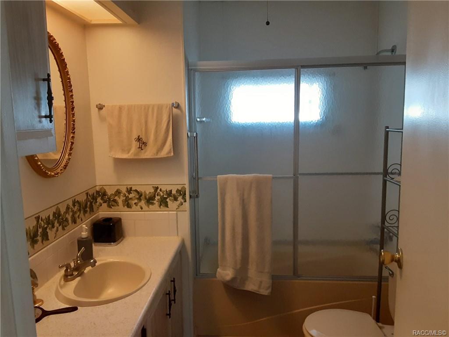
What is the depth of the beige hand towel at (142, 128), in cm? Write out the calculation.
Edge pixels: (107, 130), (172, 130)
Actual size ≈ 38.5 cm
Size in the image = 172 − 107 = 65 px
Focal length ≈ 350 px
Depth = focal length × actual size / size in the image = 350 × 38.5 / 65 = 207.3 cm
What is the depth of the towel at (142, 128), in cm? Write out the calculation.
Edge pixels: (107, 130), (172, 130)
Actual size ≈ 38.5 cm
Size in the image = 172 − 107 = 65 px
Depth = focal length × actual size / size in the image = 350 × 38.5 / 65 = 207.3 cm
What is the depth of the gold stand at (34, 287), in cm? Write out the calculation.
Edge pixels: (31, 268), (39, 306)
Actual size ≈ 15.5 cm
Size in the image = √((39 − 31)² + (306 − 268)²) = 39 px
Depth = focal length × actual size / size in the image = 350 × 15.5 / 39 = 139.1 cm
